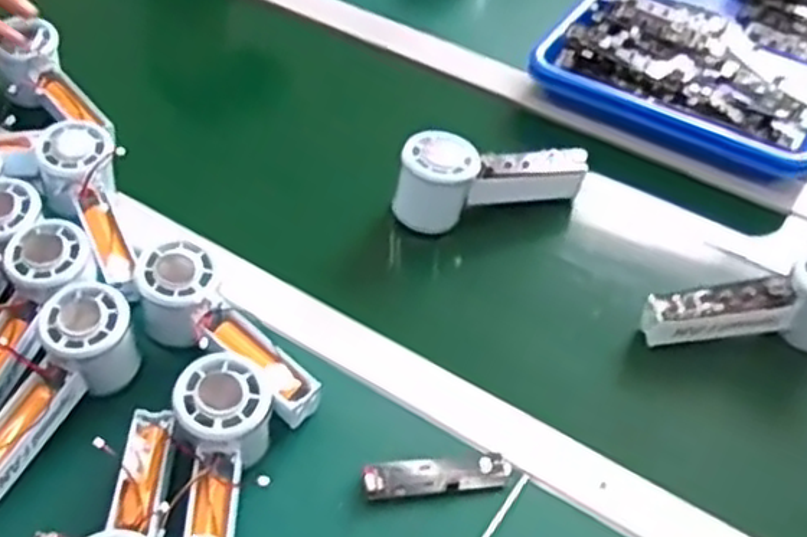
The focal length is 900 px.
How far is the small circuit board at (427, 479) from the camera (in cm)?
55.6
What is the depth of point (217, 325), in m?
0.561
